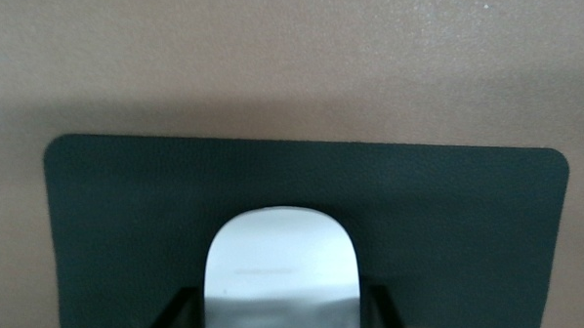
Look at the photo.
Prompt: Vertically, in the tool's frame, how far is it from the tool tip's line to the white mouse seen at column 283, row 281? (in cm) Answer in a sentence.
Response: Looking through the wrist camera, the vertical separation between the gripper's forward line and the white mouse seen at column 283, row 281 is 1.9 cm up.

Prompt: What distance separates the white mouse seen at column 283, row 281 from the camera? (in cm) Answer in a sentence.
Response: The camera sees the white mouse seen at column 283, row 281 at a depth of 13.9 cm.

